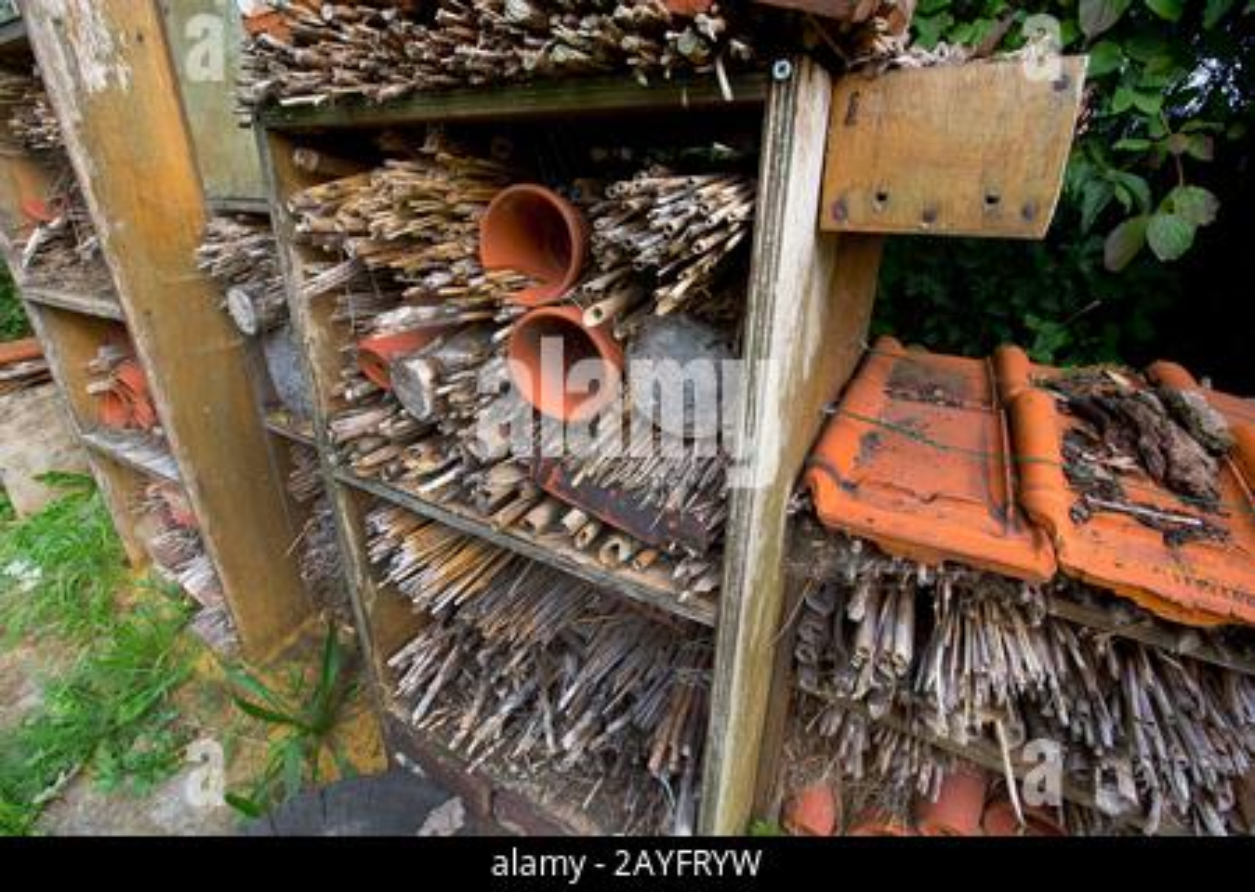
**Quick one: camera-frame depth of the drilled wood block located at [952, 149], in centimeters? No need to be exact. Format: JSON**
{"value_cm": 61}

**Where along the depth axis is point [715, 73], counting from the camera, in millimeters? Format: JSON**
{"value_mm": 594}

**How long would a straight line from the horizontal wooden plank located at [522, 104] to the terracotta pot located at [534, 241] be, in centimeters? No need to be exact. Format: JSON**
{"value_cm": 19}

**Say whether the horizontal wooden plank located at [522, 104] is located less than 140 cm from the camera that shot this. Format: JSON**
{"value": true}

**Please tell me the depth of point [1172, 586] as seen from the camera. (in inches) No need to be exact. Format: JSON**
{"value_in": 27}

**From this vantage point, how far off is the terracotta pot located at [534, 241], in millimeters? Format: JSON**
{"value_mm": 862}

